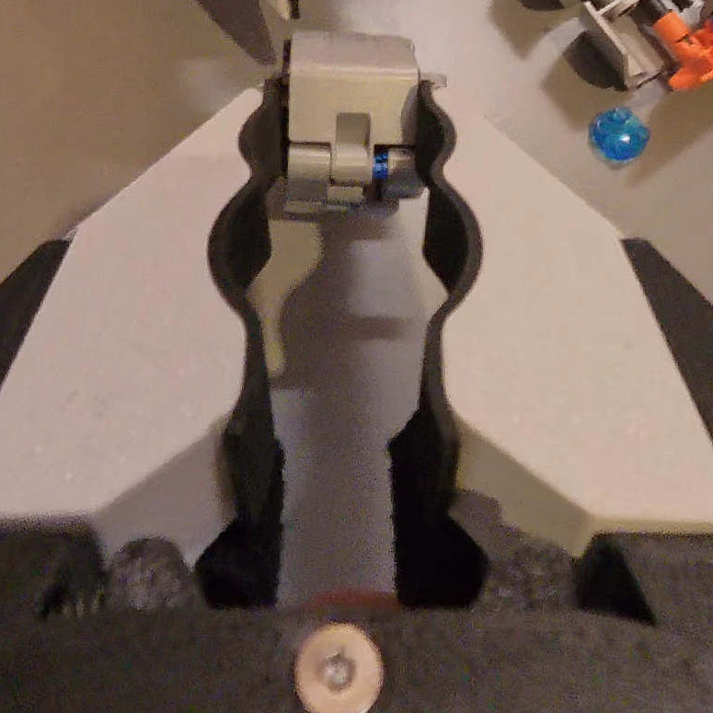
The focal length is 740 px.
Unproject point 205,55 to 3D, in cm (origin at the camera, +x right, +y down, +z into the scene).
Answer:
(-4.3, -8.6, 19.5)

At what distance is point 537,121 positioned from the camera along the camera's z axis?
0.204 m

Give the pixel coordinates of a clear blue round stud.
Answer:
[618, 132]

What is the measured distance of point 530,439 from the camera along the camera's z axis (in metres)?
0.074

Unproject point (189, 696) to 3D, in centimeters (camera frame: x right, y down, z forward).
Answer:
(-1.1, 2.1, 5.6)

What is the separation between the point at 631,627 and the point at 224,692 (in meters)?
0.028

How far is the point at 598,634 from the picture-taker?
0.193 ft

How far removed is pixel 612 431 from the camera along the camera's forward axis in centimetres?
7.5

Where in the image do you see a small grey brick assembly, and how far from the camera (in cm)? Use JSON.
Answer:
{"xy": [349, 91], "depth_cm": 13.0}

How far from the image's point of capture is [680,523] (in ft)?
0.226

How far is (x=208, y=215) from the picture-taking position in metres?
0.094

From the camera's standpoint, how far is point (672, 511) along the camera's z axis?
69 mm

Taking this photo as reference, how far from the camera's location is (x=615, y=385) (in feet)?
0.257
